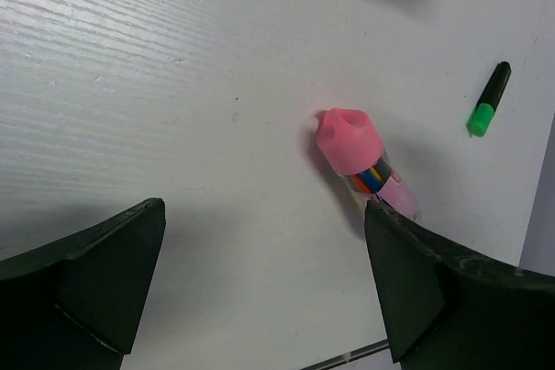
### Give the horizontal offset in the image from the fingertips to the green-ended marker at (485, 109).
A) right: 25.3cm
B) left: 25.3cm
A

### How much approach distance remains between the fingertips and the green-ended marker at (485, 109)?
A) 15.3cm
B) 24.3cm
B

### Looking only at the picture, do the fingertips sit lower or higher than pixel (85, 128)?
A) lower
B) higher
A

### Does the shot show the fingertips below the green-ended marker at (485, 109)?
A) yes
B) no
A

